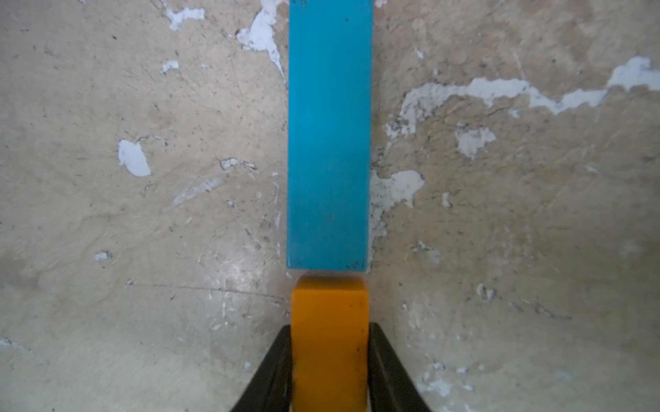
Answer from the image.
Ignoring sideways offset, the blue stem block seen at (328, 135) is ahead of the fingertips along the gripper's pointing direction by 2.0 cm.
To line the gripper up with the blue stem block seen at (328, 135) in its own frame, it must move 7.2 cm up.
